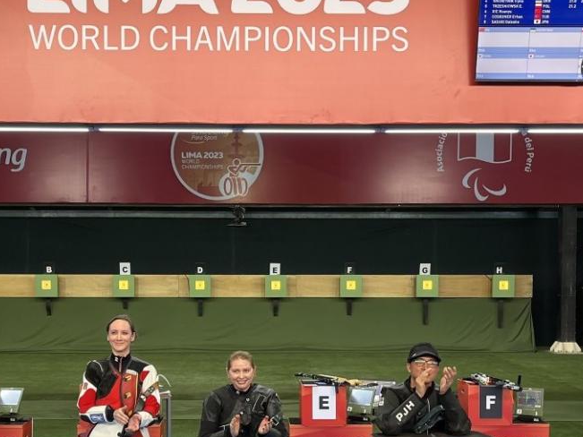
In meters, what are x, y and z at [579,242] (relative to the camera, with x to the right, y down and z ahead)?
(6.05, 0.51, 16.64)

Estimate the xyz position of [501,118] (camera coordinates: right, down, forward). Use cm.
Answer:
(157, -74, 600)

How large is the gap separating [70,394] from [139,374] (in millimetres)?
6584

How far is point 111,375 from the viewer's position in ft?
14.3

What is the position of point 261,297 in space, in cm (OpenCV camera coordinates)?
(-62, 161, 1575)

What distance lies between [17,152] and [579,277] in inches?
463

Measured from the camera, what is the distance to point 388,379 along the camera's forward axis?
11.7m

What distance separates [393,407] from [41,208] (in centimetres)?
1245

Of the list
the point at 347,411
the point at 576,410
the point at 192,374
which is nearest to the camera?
the point at 347,411

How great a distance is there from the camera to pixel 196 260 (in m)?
15.8

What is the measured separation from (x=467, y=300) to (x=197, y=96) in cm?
1124

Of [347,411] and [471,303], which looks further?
[471,303]

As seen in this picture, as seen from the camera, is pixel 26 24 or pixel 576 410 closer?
pixel 26 24

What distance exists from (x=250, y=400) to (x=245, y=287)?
1138 centimetres

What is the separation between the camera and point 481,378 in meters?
7.17

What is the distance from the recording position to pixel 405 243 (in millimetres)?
16087

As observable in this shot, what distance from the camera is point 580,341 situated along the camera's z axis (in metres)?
16.5

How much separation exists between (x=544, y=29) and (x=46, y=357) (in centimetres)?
1136

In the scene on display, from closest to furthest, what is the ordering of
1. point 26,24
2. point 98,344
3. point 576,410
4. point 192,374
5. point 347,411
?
1. point 26,24
2. point 347,411
3. point 576,410
4. point 192,374
5. point 98,344

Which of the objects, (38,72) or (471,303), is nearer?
(38,72)

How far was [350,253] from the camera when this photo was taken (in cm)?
1600

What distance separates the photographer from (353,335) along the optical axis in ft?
51.7

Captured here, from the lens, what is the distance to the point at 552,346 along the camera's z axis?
627 inches
